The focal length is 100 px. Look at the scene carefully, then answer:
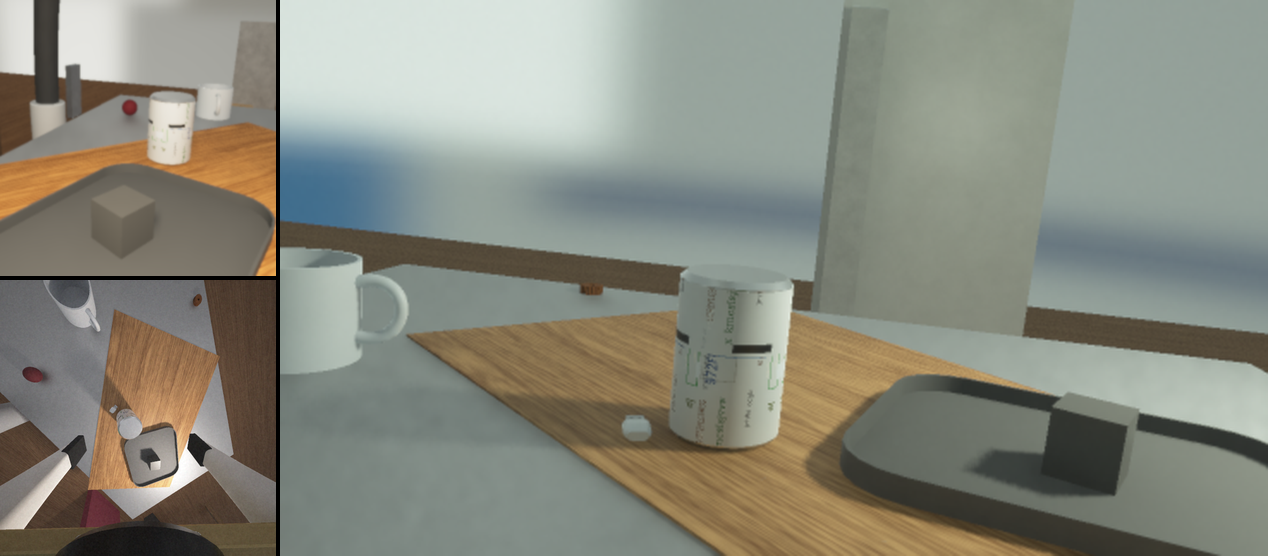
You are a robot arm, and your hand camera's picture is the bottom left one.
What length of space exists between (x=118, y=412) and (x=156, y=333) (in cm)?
29.8

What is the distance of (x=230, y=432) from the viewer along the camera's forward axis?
1.52 meters

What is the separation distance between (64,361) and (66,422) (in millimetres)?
196

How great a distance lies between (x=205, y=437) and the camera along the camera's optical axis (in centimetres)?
54.1

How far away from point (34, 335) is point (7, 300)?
7.8 cm

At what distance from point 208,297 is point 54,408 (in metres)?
1.51

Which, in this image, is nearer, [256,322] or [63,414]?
[63,414]

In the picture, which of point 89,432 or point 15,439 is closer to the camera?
point 89,432

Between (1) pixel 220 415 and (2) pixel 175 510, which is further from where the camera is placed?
(2) pixel 175 510

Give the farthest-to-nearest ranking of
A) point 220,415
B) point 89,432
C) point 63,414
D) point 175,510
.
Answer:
1. point 175,510
2. point 220,415
3. point 89,432
4. point 63,414

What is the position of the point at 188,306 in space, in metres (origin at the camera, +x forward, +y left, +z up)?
(0.347, -0.167, 0.370)

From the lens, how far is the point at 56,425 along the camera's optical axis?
362 millimetres

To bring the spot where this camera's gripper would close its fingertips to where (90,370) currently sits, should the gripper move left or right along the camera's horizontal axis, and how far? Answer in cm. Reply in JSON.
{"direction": "left", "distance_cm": 15.1}

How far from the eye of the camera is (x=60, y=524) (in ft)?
4.28

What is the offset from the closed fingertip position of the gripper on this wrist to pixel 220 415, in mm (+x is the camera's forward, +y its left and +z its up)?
(410, -408, 36)

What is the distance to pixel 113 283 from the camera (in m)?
0.29

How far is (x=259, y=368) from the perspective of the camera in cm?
130.5

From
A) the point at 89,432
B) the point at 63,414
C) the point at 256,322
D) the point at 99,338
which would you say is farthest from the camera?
the point at 256,322

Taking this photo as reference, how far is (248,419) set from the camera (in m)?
1.53

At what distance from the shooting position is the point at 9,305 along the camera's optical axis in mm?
258

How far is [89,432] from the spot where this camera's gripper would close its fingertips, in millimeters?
339

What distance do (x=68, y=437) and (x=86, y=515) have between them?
41.30 inches

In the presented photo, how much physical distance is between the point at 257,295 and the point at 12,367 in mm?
2002

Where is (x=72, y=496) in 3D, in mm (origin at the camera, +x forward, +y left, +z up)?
(1225, 769, -918)

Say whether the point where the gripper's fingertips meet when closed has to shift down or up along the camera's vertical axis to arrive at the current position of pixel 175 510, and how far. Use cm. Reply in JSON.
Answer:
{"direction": "down", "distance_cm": 154.2}

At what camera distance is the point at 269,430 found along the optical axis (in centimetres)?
172.5

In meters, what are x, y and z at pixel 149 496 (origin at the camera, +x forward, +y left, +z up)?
(0.574, -0.063, -0.427)
